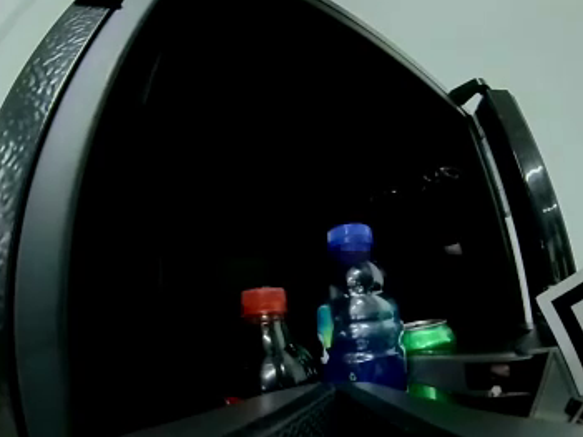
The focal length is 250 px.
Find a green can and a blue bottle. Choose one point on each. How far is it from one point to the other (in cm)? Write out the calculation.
Green can: pixel (421, 338), depth ≈ 20.1 cm
Blue bottle: pixel (366, 353), depth ≈ 16.8 cm
Gap in the image plane ≈ 5.3 cm
Depth gap = 20.1 - 16.8 = 3.3 cm
Total distance = sqrt(gap in the image plane^2 + depth gap^2) = sqrt(5.3^2 + 3.3^2) = 6.2 cm
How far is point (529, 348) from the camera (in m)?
0.130
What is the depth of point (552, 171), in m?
0.499
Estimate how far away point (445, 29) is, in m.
0.662
